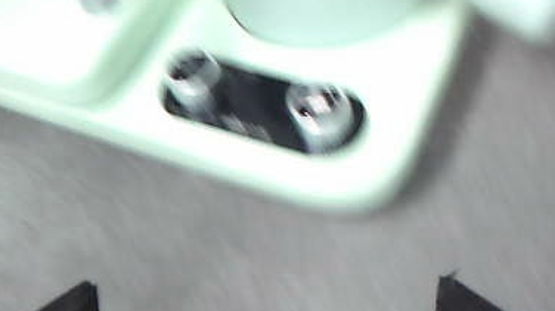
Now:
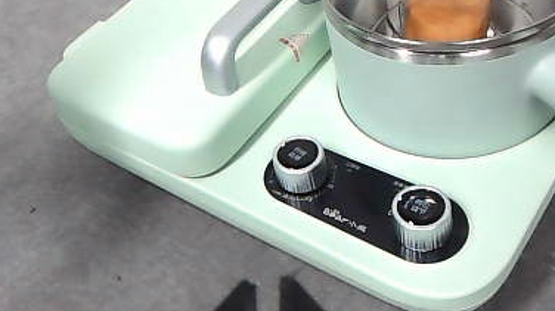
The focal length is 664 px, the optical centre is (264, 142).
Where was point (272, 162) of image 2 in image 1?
[164, 80]
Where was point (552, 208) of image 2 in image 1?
[450, 88]
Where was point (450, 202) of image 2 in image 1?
[347, 97]
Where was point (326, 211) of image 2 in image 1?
[227, 125]
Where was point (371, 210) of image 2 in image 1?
[271, 116]
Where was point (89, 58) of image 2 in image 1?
out of view
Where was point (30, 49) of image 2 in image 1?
out of view
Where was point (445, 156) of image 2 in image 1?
[339, 50]
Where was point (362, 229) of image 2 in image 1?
[264, 135]
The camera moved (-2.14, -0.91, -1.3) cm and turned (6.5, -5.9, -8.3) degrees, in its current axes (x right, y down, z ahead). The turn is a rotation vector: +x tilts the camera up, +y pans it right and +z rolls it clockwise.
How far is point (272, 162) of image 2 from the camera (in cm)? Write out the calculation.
In image 1: (164, 80)
Lens distortion: small
Corrected for the turn = (164, 80) rotated by (-6.5, 5.9, 8.3) degrees = (238, 147)
Disparity in x = 238 − 272 = -34 px
Pixels from centre = 238 − 264 = -26 px
Depth = (focal length × move right − pixels from centre × move ahead) ÷ disparity = (664 × (-2.14) − (-26) × (-1.3)) ÷ (-34) = (-1420.96 − 33.8) ÷ (-34) = -1454.76 ÷ (-34) = 42.8 cm
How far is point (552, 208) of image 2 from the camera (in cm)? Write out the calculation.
In image 1: (450, 88)
Lens distortion: small
Corrected for the turn = (450, 88) rotated by (-6.5, 5.9, 8.3) degrees = (527, 196)
Disparity in x = 527 − 552 = -25 px
Pixels from centre = 527 − 264 = 263 px
Depth = (focal length × move right − pixels from centre × move ahead) ÷ disparity = (664 × (-2.14) − 263 × (-1.3)) ÷ (-25) = (-1420.96 − (-341.9)) ÷ (-25) = -1079.06 ÷ (-25) = 43.2 cm
